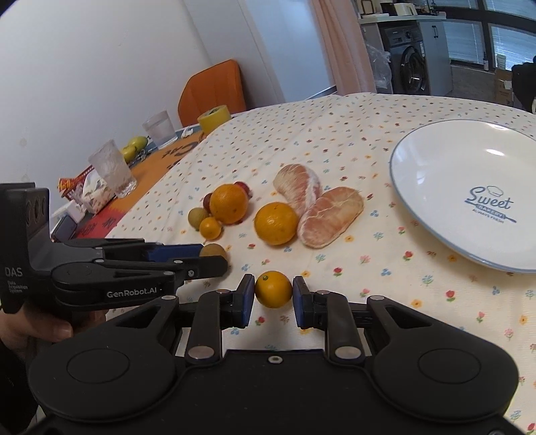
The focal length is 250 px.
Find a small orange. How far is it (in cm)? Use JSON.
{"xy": [229, 198], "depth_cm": 25.6}
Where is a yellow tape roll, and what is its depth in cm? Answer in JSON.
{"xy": [211, 119], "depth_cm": 55.2}
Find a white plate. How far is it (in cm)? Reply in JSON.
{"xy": [466, 177], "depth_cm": 19.6}
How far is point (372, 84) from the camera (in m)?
1.11
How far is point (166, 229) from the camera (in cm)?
30.0
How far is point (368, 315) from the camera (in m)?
0.09
